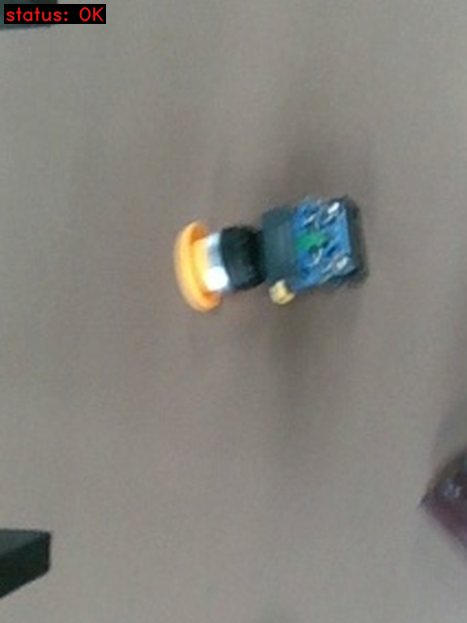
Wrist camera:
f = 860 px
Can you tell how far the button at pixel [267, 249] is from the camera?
14.6 inches
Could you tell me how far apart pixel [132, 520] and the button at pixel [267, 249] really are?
6.0 inches
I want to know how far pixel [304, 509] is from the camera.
15.2 inches
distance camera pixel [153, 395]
16.6 inches
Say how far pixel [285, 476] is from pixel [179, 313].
3.7 inches
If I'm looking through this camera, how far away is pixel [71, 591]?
17.0 inches
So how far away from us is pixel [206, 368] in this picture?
16.1 inches
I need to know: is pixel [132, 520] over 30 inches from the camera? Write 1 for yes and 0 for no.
0
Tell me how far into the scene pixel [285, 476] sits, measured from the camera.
15.4 inches
